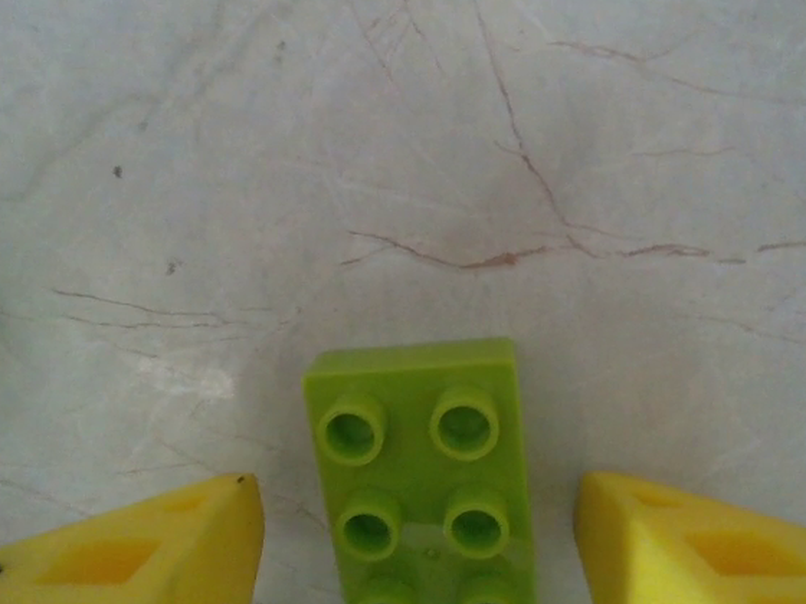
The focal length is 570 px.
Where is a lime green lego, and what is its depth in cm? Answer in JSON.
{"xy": [413, 423], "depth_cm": 8.1}
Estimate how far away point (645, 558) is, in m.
0.068
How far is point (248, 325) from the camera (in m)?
0.093
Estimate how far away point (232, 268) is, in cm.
9.1
